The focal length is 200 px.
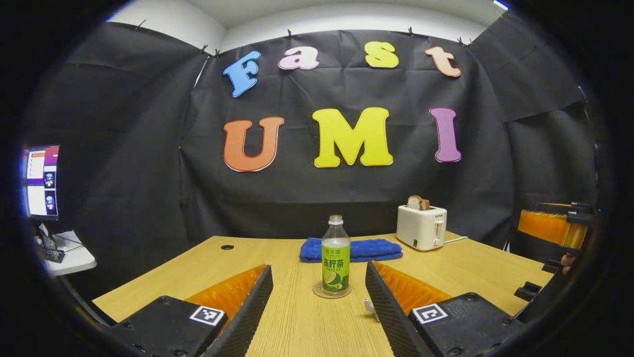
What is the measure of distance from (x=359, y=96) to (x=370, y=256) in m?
0.726

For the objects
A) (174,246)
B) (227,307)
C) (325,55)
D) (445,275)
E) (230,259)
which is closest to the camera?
(227,307)

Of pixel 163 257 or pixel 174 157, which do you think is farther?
pixel 174 157

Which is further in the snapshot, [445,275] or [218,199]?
[218,199]

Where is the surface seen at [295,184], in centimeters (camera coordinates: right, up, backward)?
(-8.7, -2.7, -77.0)

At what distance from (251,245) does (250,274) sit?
1.979 feet

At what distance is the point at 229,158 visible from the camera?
808mm

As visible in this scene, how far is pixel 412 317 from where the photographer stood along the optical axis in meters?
0.061

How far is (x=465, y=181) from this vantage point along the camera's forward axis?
70.4cm

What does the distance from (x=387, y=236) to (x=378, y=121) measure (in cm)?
54.5

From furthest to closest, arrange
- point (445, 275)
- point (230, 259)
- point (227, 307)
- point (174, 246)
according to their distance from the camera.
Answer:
point (174, 246) > point (230, 259) > point (445, 275) > point (227, 307)

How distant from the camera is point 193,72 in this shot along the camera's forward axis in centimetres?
84.9

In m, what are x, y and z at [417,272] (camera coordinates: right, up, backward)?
(0.260, -0.271, -0.398)

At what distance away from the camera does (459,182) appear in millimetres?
719

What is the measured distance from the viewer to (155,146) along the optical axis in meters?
0.660

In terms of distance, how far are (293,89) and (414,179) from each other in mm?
711

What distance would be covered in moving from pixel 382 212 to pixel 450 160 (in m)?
0.409

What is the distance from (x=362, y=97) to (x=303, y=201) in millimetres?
572

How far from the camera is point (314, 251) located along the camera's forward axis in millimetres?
554

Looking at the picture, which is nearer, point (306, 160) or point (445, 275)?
point (445, 275)

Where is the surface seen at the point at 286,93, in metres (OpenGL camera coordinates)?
(-0.144, 0.458, -0.840)

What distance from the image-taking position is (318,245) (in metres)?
0.603

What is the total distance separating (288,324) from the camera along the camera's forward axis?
0.246 metres
